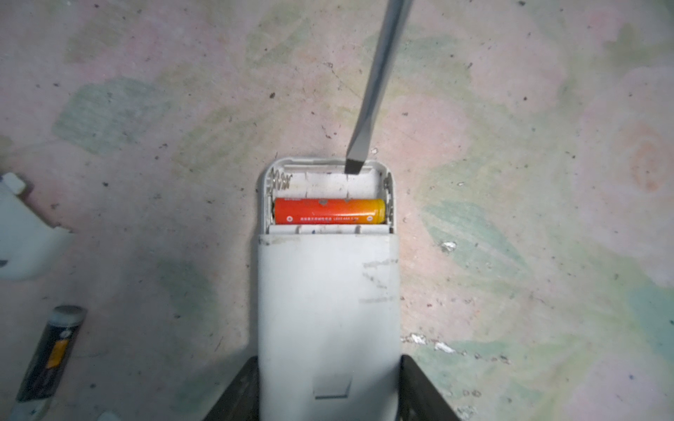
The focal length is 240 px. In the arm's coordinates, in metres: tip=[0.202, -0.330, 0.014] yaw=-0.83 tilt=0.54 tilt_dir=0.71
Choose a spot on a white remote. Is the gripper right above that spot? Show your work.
White remote: pixel (328, 291)
Going straight down, the gripper lands at: (325, 366)
Offset right in the image ≈ 0.001 m
Offset up in the image ≈ 0.029 m
Image right, in the arm's axes = (cos(yaw), sin(yaw)) = (cos(-0.83), sin(-0.83)) = (0.675, -0.738)
Image up, in the arm's axes = (-sin(yaw), cos(yaw)) = (0.738, 0.675)
Move = offset right × image right + offset up × image up = 0.001 × (0.675, -0.738) + 0.029 × (0.738, 0.675) = (0.022, 0.019) m
New position = tip + move = (0.202, -0.330) + (0.022, 0.019) = (0.224, -0.311) m
Distance to move = √(0.022² + 0.019²) = 0.029 m
Lined up (within 0.02 m)? 0.029 ≥ 0.02, so no
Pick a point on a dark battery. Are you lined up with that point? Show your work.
Dark battery: pixel (51, 350)
Going straight down, the gripper lands at: (325, 366)
Offset right in the image ≈ -0.110 m
Offset up in the image ≈ 0.007 m
Image right, in the arm's axes = (cos(yaw), sin(yaw)) = (cos(-0.83), sin(-0.83)) = (0.675, -0.738)
Image up, in the arm's axes = (-sin(yaw), cos(yaw)) = (0.738, 0.675)
Move = offset right × image right + offset up × image up = -0.110 × (0.675, -0.738) + 0.007 × (0.738, 0.675) = (-0.069, 0.086) m
New position = tip + move = (0.202, -0.330) + (-0.069, 0.086) = (0.133, -0.244) m
Distance to move = √((-0.069)² + 0.086²) = 0.110 m
Lined up (within 0.02 m)? 0.110 ≥ 0.02, so no
